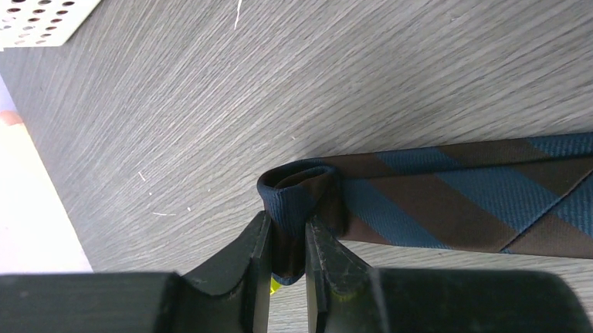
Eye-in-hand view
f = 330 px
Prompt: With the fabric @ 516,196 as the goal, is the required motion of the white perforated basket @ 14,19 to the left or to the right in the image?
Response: Right

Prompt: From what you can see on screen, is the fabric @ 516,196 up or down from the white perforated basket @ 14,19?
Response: Down

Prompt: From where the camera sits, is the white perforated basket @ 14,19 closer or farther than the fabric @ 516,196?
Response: Farther

